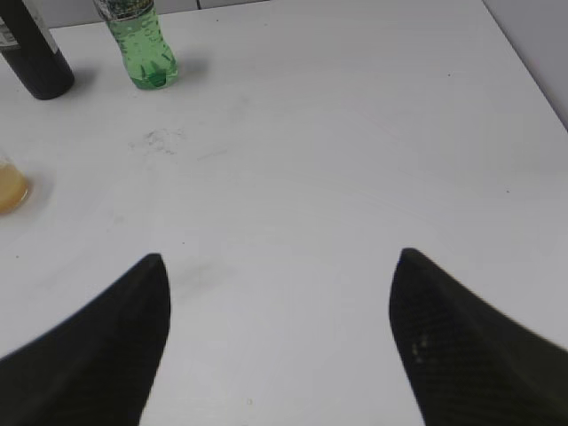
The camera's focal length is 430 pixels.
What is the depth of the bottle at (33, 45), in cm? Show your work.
Actual size ≈ 5.6 cm
Edges: (7, 60), (50, 36)
Size in the image = √((50 - 7)² + (60 - 36)²) = 49 px
Distance = focal length · actual size / size in the image = 430 · 5.6 / 49 = 49.1 cm
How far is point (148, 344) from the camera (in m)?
0.103
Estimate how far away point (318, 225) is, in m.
0.397
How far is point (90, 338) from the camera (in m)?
0.078
